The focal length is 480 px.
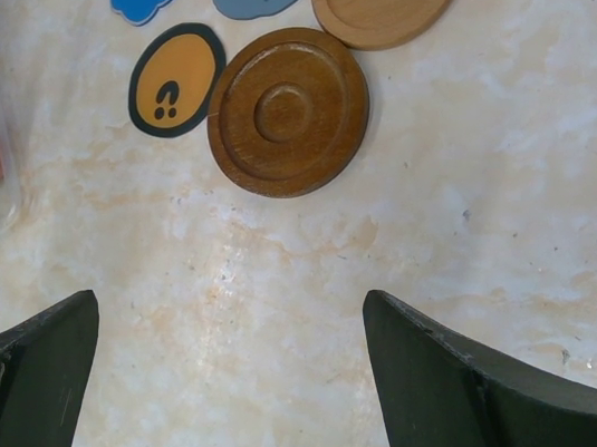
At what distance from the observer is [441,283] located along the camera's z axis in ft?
0.91

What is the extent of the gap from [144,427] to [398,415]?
283 millimetres

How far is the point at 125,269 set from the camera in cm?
36.2

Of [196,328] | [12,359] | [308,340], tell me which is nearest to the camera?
[12,359]

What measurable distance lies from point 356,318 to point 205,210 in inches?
5.06

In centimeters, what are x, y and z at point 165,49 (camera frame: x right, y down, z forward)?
(-10.2, -13.4, 36.3)

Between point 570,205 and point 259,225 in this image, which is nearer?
point 570,205

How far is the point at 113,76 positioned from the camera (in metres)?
0.38

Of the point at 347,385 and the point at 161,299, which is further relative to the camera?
the point at 161,299

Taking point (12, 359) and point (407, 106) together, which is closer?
point (12, 359)

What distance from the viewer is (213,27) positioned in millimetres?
349

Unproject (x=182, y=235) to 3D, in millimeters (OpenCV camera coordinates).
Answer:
(-85, 9, 344)

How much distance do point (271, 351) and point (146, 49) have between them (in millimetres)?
250

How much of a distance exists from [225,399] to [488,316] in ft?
0.57

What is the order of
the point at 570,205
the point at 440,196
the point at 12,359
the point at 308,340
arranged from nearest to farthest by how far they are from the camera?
the point at 12,359 → the point at 570,205 → the point at 440,196 → the point at 308,340

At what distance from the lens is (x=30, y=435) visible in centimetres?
9.2

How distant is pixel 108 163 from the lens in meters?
0.38

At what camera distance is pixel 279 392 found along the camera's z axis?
30.7 centimetres

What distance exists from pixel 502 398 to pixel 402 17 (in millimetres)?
263

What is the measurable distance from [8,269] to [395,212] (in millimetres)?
348

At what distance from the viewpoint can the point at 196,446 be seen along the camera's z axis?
12.80 inches

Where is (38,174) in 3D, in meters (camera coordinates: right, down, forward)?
(-0.232, -0.044, 0.407)

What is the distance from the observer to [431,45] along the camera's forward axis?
11.45 inches
